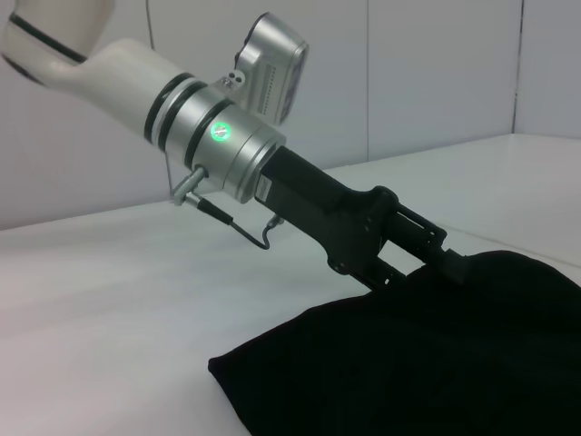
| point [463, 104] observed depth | 113cm |
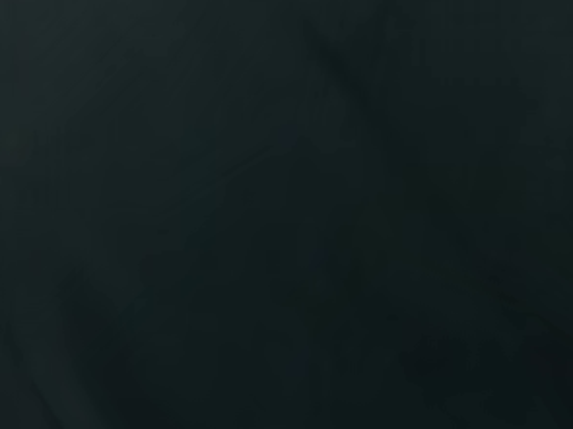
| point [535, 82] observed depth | 22cm |
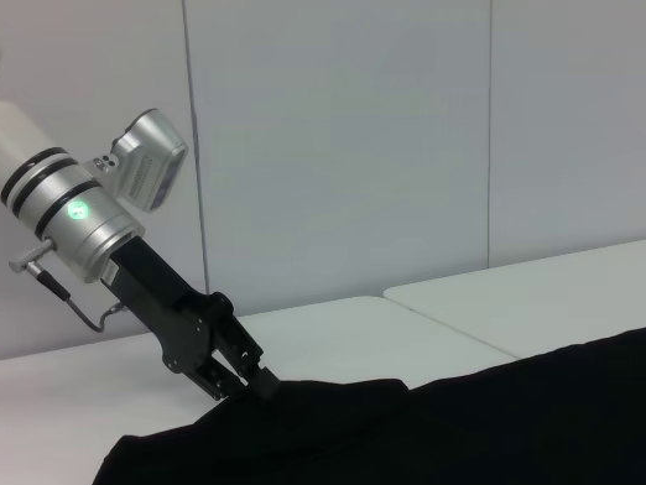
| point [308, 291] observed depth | 89cm |
